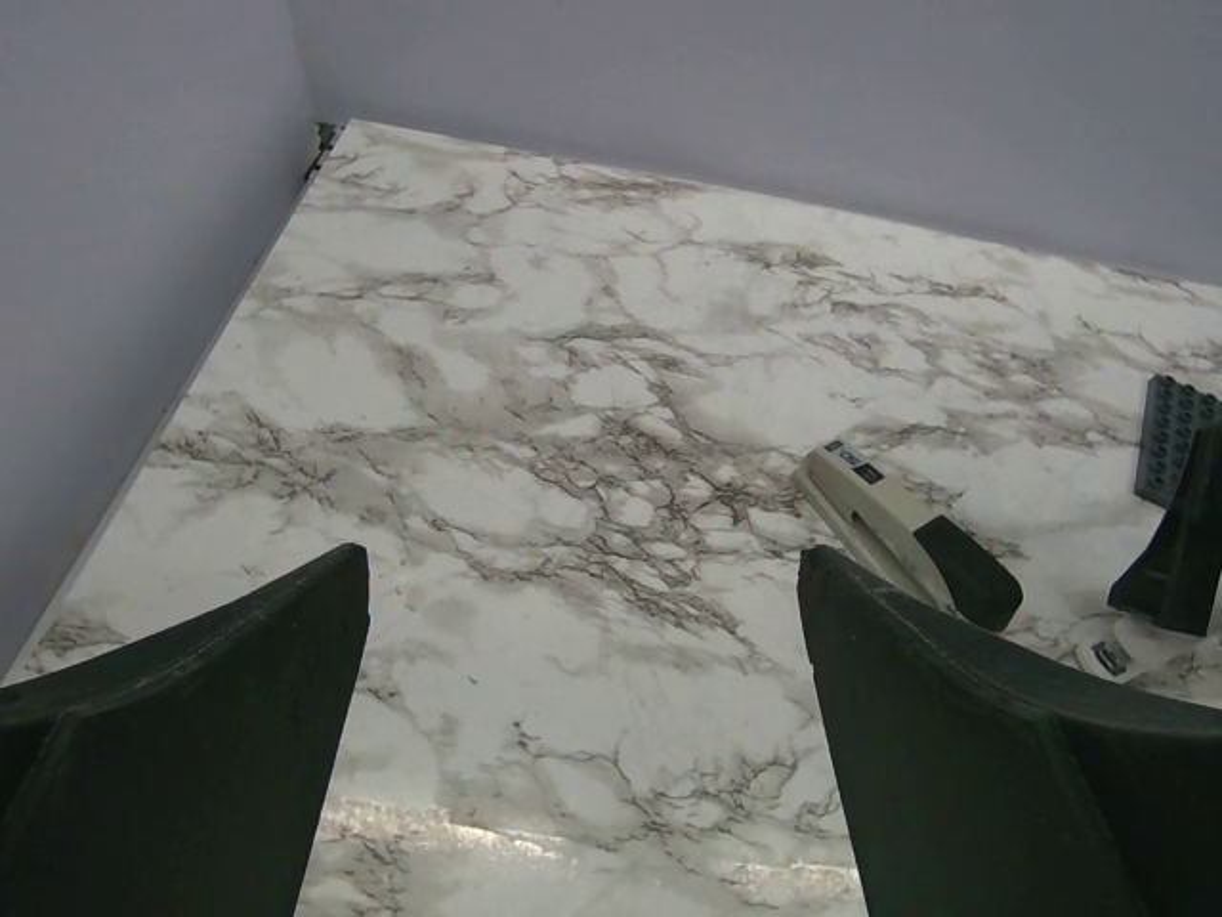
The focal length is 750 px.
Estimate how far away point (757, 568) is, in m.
0.45
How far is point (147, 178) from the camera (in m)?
0.45
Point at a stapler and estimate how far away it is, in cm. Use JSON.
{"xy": [898, 535], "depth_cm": 43.0}
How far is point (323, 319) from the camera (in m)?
0.52
